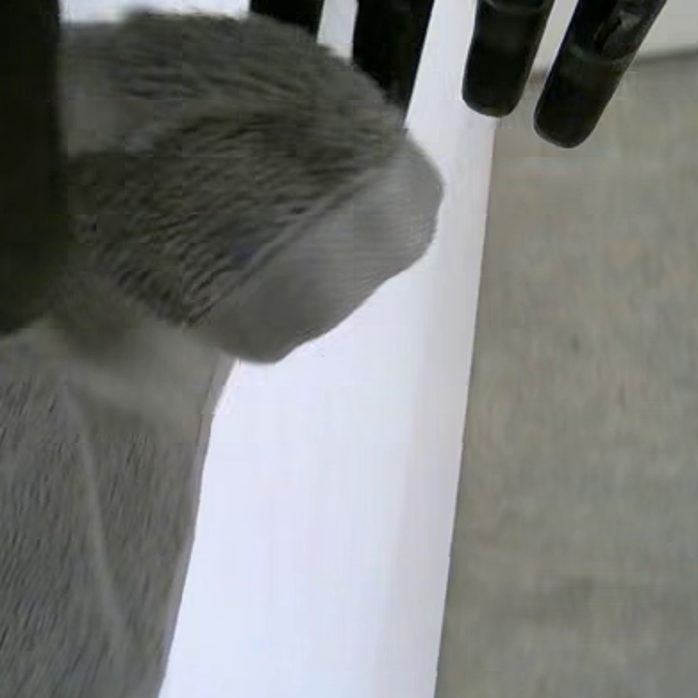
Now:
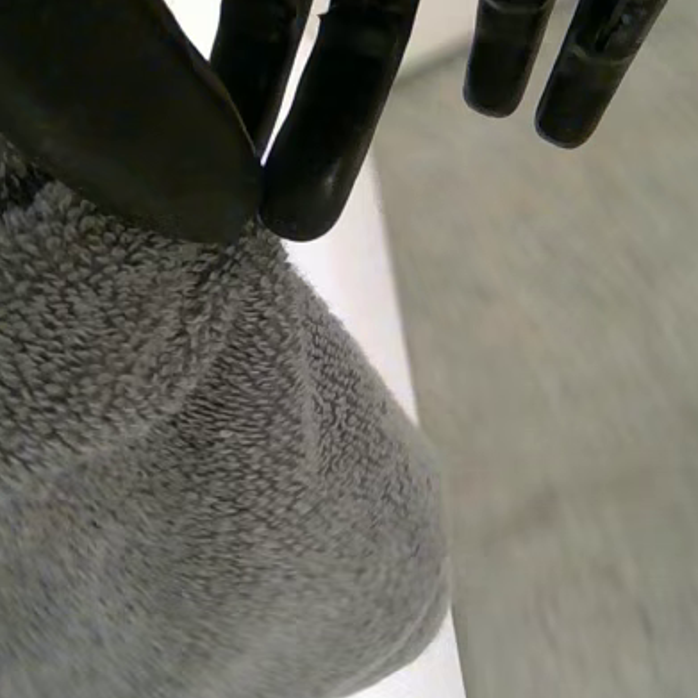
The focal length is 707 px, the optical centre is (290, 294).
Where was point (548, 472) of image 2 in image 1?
[590, 561]
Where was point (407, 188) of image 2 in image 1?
[522, 198]
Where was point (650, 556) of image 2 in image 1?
[680, 695]
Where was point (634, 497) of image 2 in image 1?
[681, 623]
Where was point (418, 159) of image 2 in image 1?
[544, 171]
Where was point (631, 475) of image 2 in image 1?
[684, 599]
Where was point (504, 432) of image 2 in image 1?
[552, 501]
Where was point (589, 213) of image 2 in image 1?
out of view
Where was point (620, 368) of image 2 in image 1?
out of view
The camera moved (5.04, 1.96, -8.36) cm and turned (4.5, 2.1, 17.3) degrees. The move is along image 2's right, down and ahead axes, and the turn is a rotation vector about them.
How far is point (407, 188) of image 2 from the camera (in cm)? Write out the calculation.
Same point in image 1: (522, 198)
Lens distortion: small
Corrected for the turn = (522, 198) rotated by (-4.5, -2.1, -17.3) degrees = (462, 195)
Disparity in x = 462 - 407 = 55 px
Pixels from centre = 462 - 290 = 172 px
Depth = (focal length * move right - pixels from centre * move ahead) / disparity = (707 * 5.04 - 172 * (-8.36)) / 55 = (3563.28 - (-1437.92)) / 55 = 5001.2 / 55 = 90.9 cm
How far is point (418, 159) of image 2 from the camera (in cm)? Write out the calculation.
Same point in image 1: (544, 171)
Lens distortion: small
Corrected for the turn = (544, 171) rotated by (-4.5, -2.1, -17.3) degrees = (474, 164)
Disparity in x = 474 - 418 = 56 px
Pixels from centre = 474 - 290 = 184 px
Depth = (focal length * move right - pixels from centre * move ahead) / disparity = (707 * 5.04 - 184 * (-8.36)) / 56 = (3563.28 - (-1538.24)) / 56 = 5101.52 / 56 = 91.1 cm
